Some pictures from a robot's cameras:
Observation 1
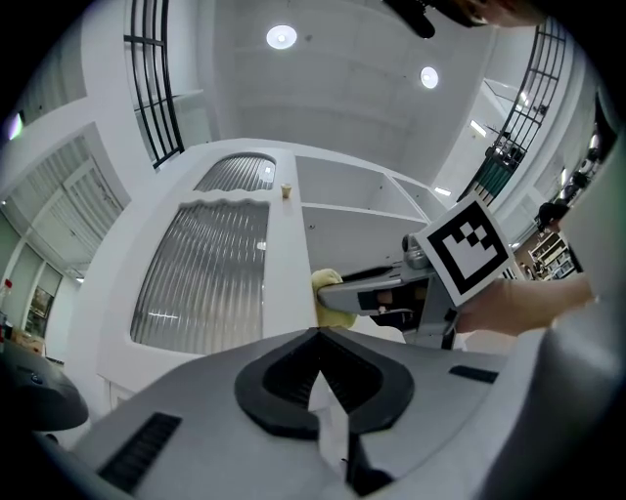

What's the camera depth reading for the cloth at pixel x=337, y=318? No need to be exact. approximately 0.17 meters
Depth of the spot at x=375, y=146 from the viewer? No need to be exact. approximately 3.18 meters
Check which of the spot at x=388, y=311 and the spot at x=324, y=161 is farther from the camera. the spot at x=324, y=161
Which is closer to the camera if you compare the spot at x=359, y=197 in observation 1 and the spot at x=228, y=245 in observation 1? the spot at x=228, y=245 in observation 1
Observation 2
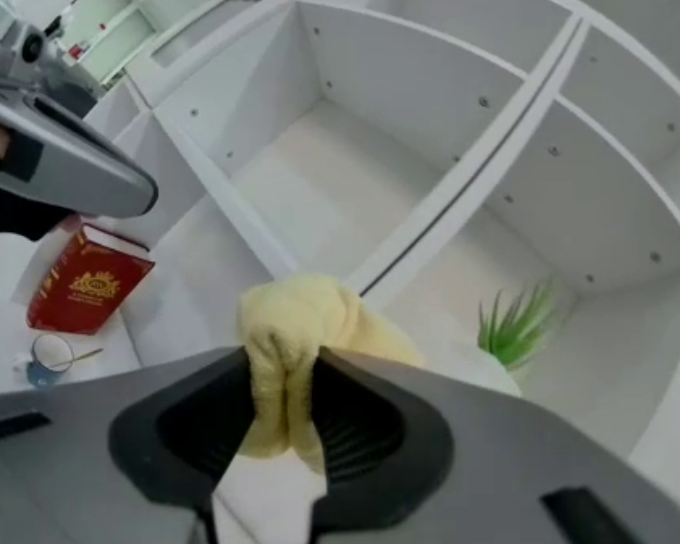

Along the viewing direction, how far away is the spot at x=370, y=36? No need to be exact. approximately 0.26 meters
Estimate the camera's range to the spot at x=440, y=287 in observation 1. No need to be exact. approximately 0.09 meters
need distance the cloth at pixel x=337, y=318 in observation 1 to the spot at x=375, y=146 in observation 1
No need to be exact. approximately 4.38 meters
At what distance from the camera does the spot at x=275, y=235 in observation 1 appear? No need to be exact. approximately 0.21 meters
